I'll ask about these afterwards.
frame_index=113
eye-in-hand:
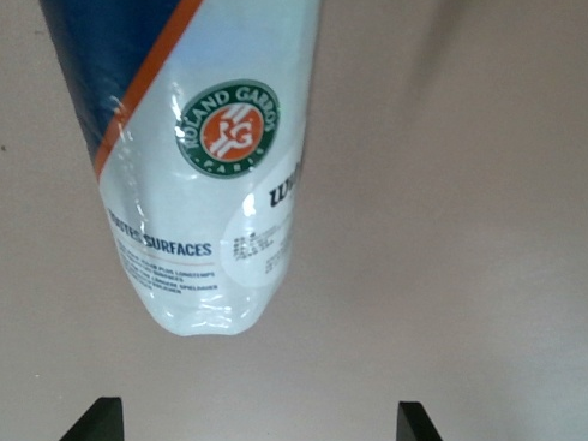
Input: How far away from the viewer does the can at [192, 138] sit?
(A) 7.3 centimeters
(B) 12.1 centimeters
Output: (B) 12.1 centimeters
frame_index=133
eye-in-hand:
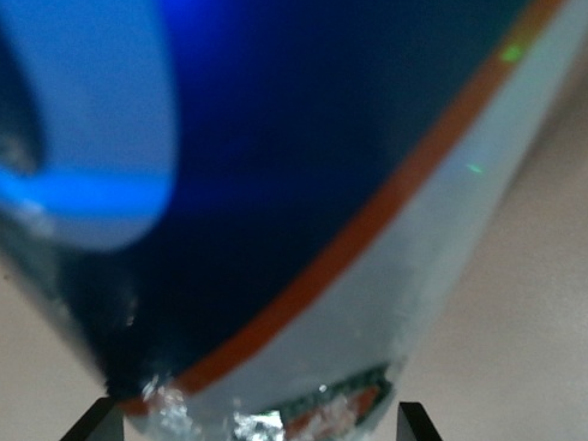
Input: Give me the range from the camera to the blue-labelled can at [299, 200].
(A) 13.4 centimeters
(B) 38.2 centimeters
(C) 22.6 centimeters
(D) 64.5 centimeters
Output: (A) 13.4 centimeters
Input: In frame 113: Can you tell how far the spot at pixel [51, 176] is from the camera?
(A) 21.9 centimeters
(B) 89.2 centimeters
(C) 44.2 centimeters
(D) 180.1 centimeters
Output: (A) 21.9 centimeters
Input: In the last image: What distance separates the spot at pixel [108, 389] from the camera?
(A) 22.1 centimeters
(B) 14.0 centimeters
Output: (A) 22.1 centimeters
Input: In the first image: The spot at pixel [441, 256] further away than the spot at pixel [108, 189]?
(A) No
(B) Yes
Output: (B) Yes
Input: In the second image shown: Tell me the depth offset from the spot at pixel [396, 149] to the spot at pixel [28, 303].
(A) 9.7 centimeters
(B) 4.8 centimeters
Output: (B) 4.8 centimeters
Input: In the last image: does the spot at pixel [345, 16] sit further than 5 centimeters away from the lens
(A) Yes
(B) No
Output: (A) Yes
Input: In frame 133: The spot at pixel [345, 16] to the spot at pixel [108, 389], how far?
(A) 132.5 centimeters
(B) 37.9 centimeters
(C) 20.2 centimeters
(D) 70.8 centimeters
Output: (C) 20.2 centimeters
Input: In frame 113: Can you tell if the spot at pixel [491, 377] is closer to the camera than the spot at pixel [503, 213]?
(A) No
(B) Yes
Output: (A) No
